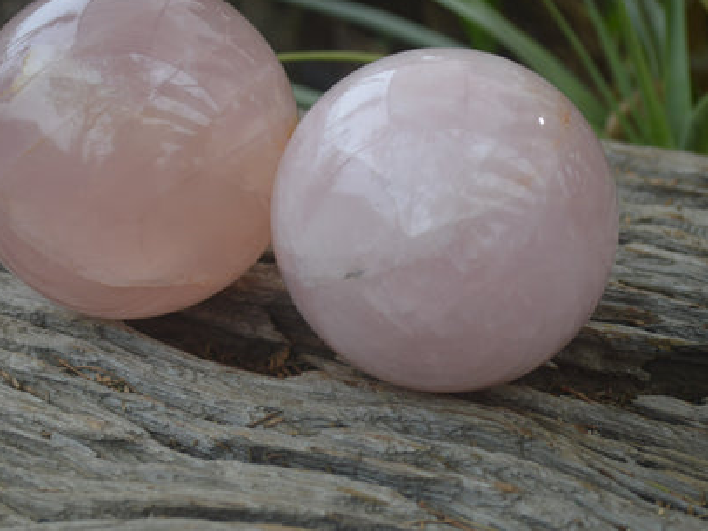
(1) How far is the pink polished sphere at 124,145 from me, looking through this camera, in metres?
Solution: 0.434 metres.
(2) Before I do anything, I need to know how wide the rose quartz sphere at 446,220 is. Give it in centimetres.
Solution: 10.3 centimetres.
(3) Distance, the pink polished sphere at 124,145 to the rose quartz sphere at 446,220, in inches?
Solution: 4.0 inches.
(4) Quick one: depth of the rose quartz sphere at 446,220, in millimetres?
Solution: 407 millimetres.
